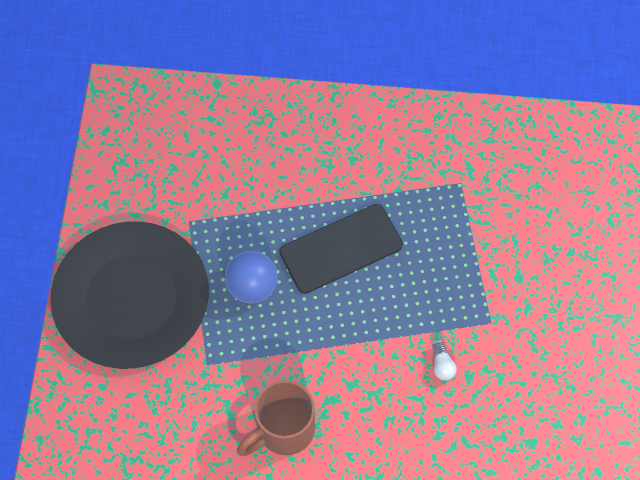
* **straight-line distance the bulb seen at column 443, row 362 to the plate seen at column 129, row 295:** 0.41 m.
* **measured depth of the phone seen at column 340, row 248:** 1.76 m.
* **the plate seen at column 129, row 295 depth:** 1.74 m.
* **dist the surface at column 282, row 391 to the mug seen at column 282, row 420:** 0.05 m.
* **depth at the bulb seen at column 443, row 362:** 1.68 m.
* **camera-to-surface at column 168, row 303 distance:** 1.74 m.
